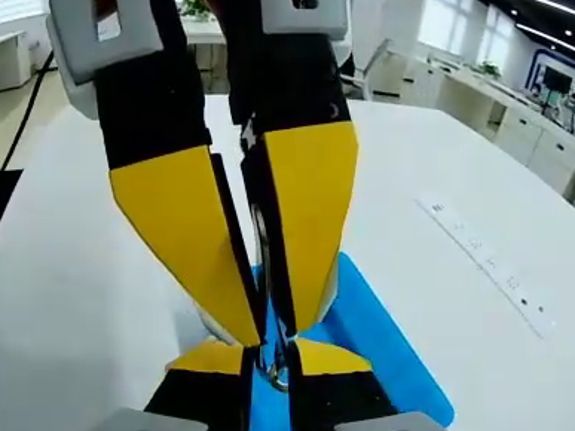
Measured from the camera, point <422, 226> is 40.3 centimetres away.
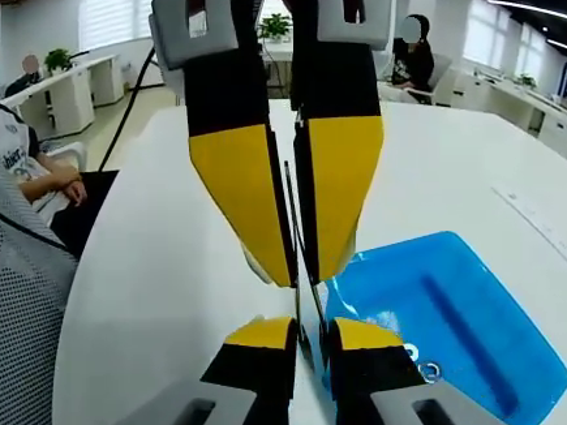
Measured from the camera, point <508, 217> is 29.6 centimetres away.
